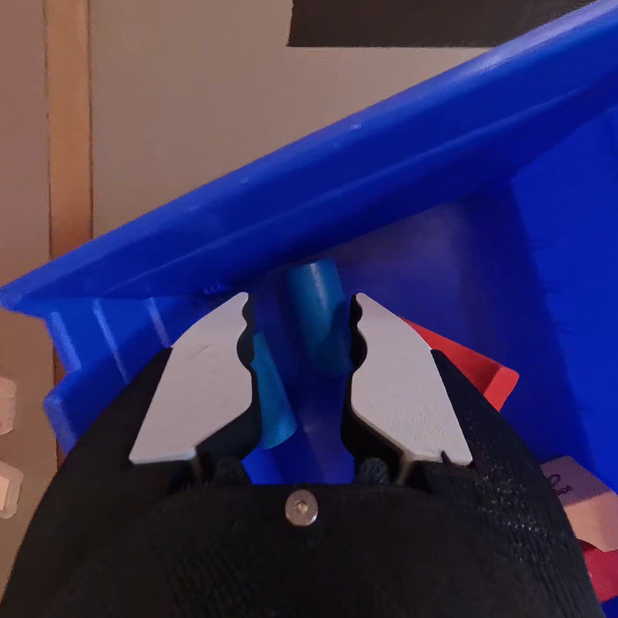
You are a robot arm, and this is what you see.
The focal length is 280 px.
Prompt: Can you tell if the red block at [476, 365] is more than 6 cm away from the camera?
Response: Yes.

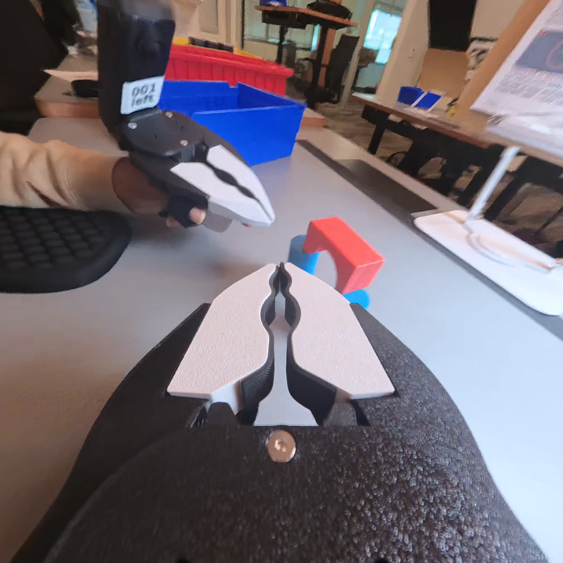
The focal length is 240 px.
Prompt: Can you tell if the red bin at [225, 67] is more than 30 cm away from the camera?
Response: Yes.

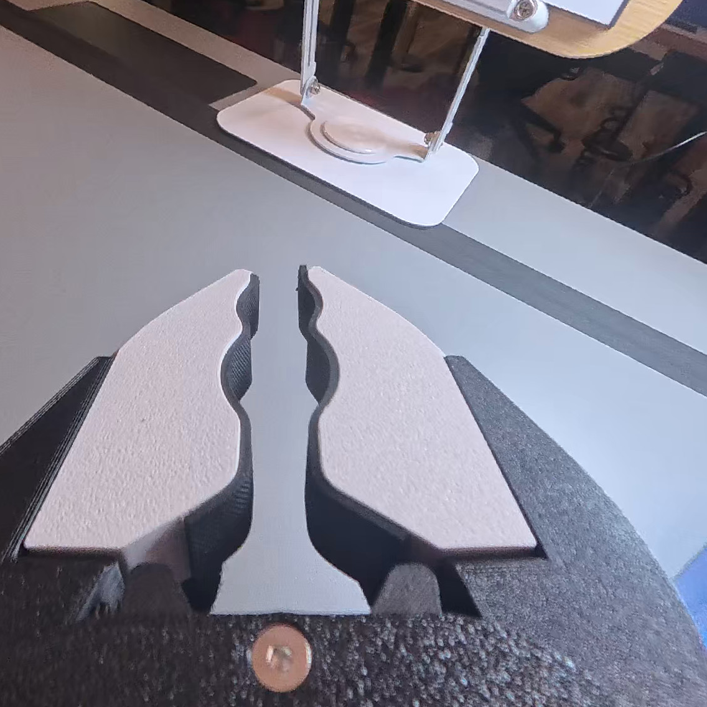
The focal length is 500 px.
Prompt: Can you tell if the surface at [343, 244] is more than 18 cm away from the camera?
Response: Yes.

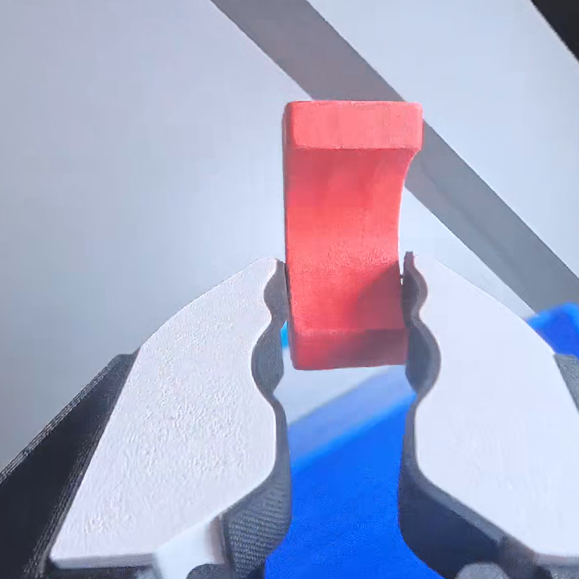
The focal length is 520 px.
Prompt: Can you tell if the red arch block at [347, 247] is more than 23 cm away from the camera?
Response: No.

